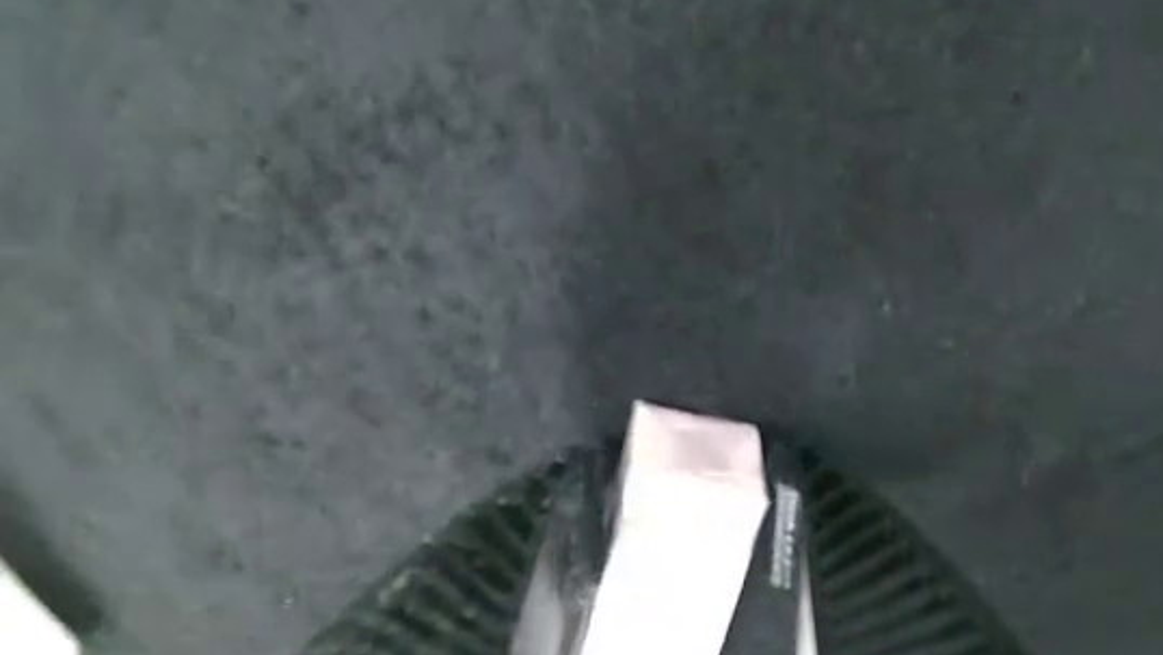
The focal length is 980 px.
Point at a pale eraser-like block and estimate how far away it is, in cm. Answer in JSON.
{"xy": [660, 645], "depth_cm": 12.3}
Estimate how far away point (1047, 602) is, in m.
0.131
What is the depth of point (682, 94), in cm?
9.8
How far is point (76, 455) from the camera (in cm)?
12.8
